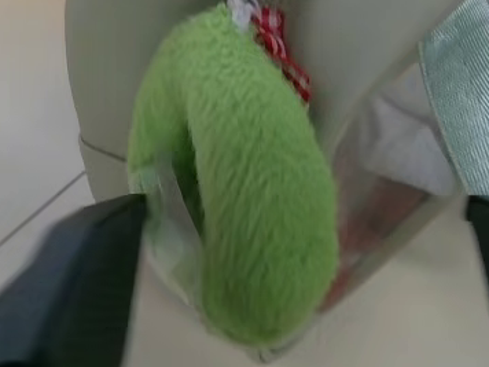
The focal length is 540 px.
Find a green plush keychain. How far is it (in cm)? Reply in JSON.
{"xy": [219, 112], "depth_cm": 8.7}
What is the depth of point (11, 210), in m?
0.238
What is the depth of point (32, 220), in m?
0.235
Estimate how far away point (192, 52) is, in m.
0.094
